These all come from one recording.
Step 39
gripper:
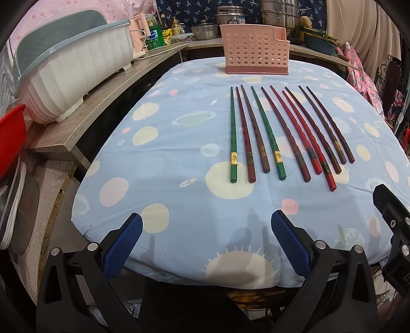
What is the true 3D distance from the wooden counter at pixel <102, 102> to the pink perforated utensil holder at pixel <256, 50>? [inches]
15.1 in
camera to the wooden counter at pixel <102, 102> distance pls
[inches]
9.6 in
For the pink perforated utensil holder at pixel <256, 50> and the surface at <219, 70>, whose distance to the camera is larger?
The surface at <219, 70>
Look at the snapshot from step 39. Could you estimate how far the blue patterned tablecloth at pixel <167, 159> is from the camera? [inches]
8.1 in
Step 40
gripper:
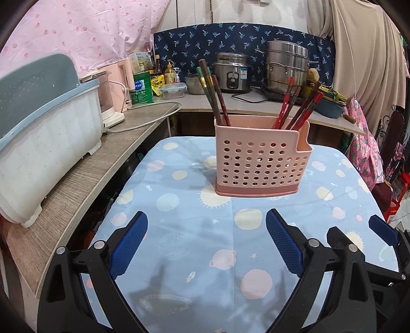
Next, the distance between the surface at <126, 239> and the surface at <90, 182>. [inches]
10.4 in
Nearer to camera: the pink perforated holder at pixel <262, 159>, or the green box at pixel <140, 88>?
The pink perforated holder
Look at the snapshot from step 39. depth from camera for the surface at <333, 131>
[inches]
7.7 in
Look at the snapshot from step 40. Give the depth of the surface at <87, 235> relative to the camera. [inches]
15.2 in
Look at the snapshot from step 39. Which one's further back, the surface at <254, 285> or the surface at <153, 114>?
The surface at <153, 114>
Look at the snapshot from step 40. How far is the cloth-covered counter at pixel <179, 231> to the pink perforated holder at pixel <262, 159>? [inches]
7.3 in
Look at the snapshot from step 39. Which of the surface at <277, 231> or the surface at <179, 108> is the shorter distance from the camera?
The surface at <277, 231>
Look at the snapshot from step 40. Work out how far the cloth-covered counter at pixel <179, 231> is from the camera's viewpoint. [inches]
9.9 in
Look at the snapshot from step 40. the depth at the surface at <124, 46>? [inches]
26.9 in
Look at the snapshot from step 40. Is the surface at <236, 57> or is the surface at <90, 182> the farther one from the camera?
The surface at <236, 57>
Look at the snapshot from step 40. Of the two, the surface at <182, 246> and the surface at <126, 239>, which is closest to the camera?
The surface at <126, 239>
